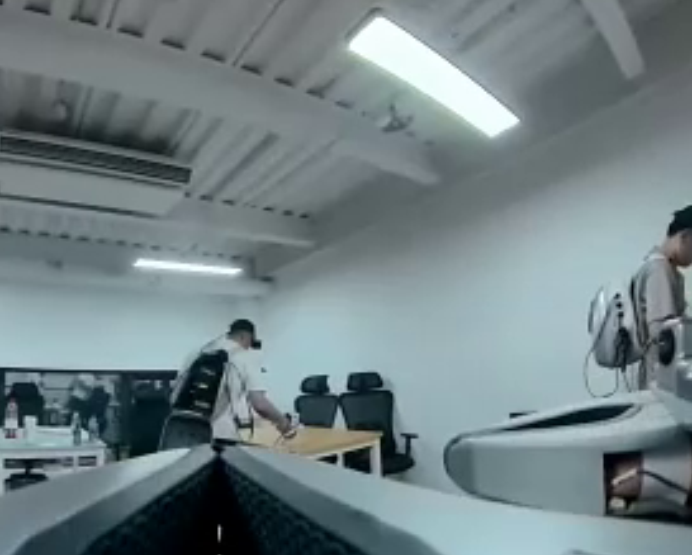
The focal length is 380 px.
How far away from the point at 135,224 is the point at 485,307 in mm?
3685

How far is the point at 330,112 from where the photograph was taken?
99.43 inches

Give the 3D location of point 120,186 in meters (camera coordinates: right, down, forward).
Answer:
(-1.640, -0.693, 2.437)

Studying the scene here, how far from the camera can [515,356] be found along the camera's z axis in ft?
9.87

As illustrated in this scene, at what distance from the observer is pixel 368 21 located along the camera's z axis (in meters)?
1.28

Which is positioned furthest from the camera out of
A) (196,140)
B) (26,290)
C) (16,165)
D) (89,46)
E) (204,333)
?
(204,333)

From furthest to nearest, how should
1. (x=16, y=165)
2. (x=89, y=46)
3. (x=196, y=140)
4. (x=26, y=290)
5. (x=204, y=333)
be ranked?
(x=204, y=333) → (x=26, y=290) → (x=196, y=140) → (x=16, y=165) → (x=89, y=46)

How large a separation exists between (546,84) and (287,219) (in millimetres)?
2826

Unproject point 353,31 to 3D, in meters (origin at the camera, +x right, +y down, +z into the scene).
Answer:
(0.076, -0.930, 1.339)

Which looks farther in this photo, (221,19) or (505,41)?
(505,41)

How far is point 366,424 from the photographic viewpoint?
356.3 cm

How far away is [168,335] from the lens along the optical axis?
4.83 m

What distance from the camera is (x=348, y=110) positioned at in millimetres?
2679

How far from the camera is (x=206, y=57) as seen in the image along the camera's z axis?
1.91m

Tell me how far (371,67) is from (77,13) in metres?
1.76

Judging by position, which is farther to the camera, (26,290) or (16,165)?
(26,290)

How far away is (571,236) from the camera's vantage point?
9.052 feet

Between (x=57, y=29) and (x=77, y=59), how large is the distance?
214mm

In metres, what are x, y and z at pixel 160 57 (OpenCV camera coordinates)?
(-0.925, -1.208, 1.694)

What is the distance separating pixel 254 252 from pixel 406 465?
3349 millimetres

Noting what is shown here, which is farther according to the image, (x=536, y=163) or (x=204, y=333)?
(x=204, y=333)

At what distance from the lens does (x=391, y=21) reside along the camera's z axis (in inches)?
51.06

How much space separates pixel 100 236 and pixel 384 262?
3387mm
